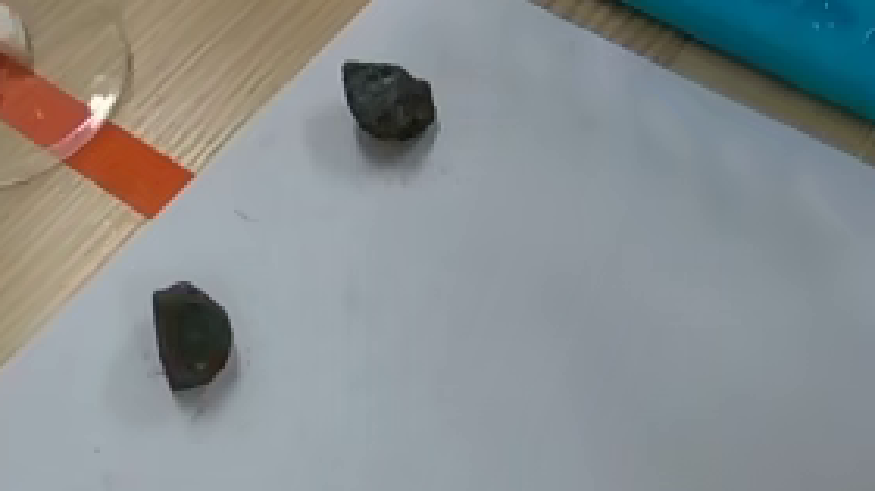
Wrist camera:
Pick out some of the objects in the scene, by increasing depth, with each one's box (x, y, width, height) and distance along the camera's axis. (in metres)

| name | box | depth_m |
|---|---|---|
| black rock | [153, 281, 81, 113] | 0.322 |
| black rock | [341, 63, 97, 81] | 0.357 |

